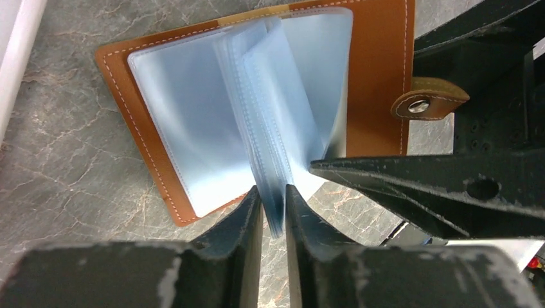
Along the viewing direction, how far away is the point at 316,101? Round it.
0.15 m
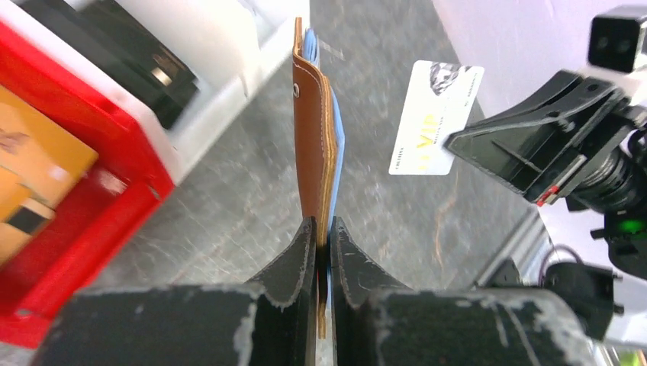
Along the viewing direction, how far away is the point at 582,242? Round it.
0.67 m
